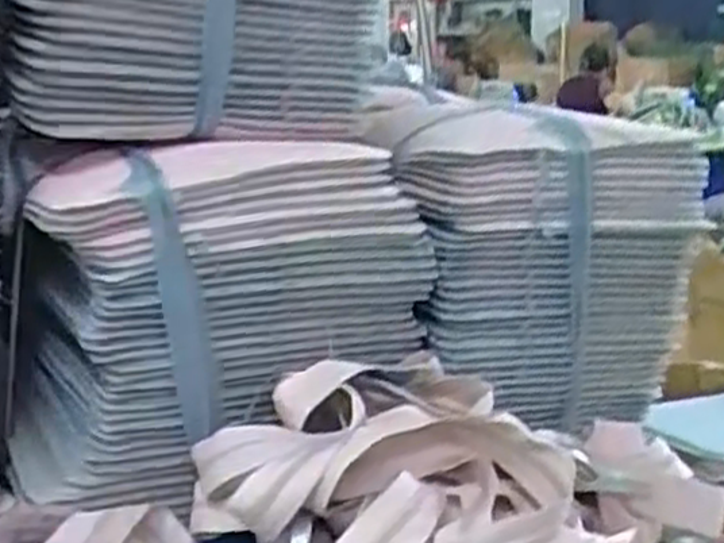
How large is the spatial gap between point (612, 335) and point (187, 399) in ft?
1.406

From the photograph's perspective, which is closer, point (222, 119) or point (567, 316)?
point (222, 119)

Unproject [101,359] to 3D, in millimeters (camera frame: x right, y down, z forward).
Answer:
(-192, 65, 746)

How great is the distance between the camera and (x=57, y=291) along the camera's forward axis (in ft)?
2.488

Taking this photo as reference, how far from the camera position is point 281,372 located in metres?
0.819

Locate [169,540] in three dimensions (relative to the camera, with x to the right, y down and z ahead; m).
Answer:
(-0.146, 0.205, 0.772)

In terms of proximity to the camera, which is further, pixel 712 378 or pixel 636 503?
pixel 712 378

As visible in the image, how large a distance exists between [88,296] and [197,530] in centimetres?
19.4

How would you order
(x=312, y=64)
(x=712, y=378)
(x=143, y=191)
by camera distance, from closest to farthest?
(x=143, y=191), (x=312, y=64), (x=712, y=378)

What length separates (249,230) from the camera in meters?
0.775

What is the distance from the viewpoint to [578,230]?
0.941 metres

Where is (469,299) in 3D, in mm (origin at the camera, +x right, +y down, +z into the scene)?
(95, 24, 908)

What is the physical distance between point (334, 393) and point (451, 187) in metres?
0.226

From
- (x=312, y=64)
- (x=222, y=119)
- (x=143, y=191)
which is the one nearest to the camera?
(x=143, y=191)

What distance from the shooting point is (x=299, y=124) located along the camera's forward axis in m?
0.833

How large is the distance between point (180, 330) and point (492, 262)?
0.296 metres

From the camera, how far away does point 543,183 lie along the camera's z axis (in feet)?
3.002

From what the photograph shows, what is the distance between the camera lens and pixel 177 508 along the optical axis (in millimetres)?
798

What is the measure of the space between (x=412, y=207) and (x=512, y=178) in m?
0.099

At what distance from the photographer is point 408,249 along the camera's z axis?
34.17 inches

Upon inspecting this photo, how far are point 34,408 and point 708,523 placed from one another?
551mm

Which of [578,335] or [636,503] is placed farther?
[578,335]

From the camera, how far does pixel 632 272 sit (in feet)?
3.195
